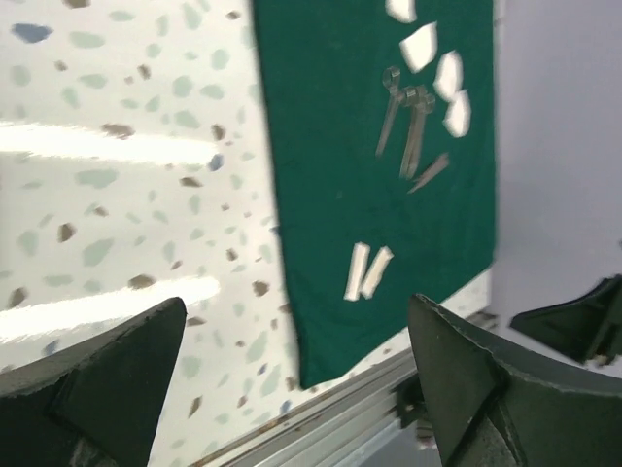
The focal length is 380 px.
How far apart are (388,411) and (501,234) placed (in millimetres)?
472

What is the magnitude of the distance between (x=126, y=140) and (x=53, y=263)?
0.324ft

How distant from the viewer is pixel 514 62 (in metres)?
0.768

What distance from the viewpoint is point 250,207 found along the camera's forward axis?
35.9cm

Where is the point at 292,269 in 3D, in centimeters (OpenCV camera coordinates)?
(-2.6, 3.4, 39.5)

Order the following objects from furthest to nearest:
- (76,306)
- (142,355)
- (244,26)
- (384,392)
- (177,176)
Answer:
(384,392) > (244,26) > (177,176) > (76,306) > (142,355)

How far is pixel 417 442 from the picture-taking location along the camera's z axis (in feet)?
2.052

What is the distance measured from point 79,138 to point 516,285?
0.822m

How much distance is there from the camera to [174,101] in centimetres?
30.0

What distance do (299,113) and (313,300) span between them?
7.86 inches

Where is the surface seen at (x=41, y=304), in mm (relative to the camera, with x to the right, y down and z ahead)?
(-182, 44, 247)

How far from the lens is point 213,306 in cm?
33.9

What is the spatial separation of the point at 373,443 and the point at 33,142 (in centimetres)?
52.7

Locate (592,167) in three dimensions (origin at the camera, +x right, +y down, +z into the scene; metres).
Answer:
(0.510, -0.127, 0.694)

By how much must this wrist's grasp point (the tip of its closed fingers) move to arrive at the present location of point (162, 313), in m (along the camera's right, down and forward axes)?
(-0.043, 0.001, -0.024)

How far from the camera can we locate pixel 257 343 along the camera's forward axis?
1.235 feet

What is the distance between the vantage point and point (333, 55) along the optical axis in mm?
417

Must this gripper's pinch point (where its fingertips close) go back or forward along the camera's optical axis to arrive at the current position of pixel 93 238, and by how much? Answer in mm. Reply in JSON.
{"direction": "forward", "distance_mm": 118}

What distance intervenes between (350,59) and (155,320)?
1.324 ft

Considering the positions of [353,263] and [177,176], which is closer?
[177,176]

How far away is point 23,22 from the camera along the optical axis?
23.0cm

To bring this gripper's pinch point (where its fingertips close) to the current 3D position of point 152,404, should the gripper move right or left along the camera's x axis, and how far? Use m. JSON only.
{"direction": "left", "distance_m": 0.042}

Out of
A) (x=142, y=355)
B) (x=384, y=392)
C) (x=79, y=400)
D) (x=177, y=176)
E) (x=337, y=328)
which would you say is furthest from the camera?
(x=384, y=392)

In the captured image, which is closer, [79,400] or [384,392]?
[79,400]

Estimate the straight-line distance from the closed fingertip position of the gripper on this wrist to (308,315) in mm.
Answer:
273

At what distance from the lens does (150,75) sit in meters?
0.285

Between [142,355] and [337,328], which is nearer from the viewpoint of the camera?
[142,355]
